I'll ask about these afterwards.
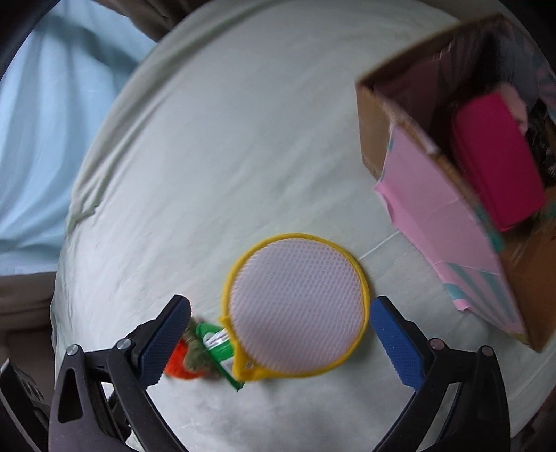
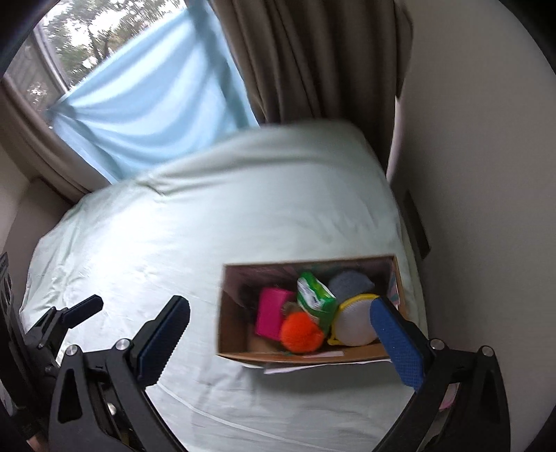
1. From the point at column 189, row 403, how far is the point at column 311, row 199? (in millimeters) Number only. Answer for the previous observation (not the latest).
319
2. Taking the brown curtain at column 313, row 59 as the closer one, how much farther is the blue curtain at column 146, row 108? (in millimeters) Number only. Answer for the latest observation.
220
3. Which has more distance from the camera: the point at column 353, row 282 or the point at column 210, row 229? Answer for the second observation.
point at column 210, row 229
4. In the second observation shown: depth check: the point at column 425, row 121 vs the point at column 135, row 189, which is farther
point at column 135, row 189
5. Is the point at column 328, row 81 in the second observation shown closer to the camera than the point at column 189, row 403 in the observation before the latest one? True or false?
False
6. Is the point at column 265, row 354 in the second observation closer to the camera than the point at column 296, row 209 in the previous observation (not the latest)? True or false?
False
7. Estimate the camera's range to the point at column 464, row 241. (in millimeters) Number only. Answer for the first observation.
68
